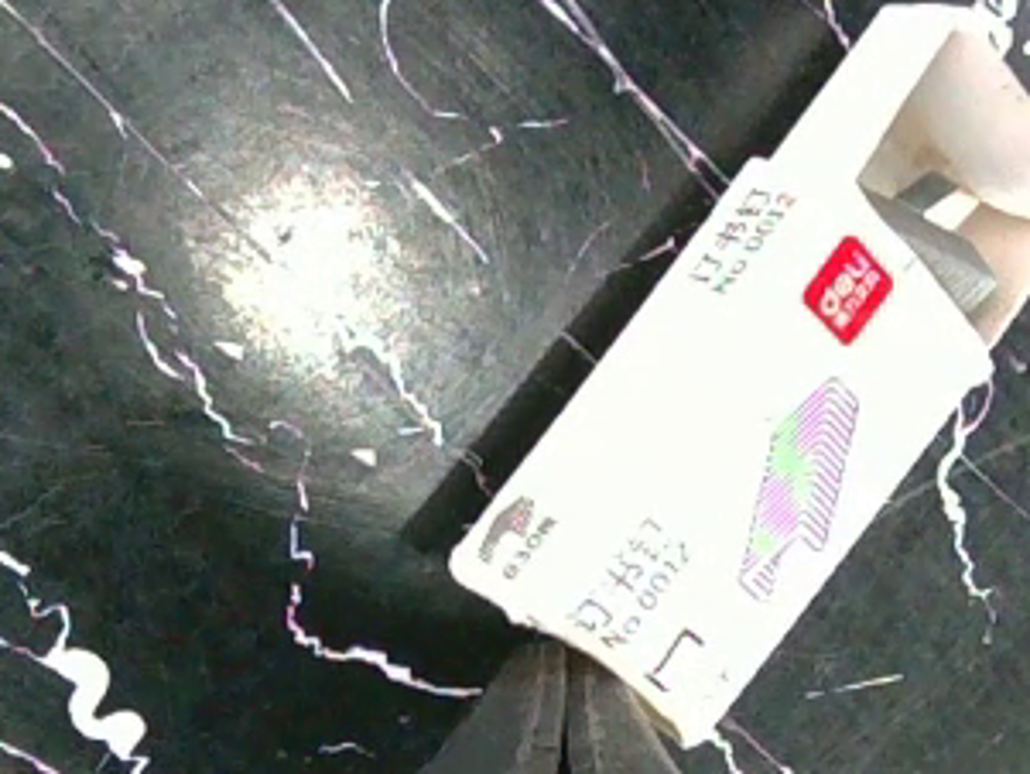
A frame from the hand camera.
<question>check: width of the white staple box at pixel x=761, y=392 < 7 centimetres? (Y/N)</question>
<answer>Y</answer>
<question>Depth estimate for the white staple box at pixel x=761, y=392, please. Report lengths in cm. No need to be exact. Don't use digits.</question>
<answer>thirteen centimetres</answer>
<question>What is the longest dimension of the white staple box at pixel x=761, y=392? Report lengths in cm. No need to be exact. Don't use digits.</question>
<answer>seven centimetres</answer>
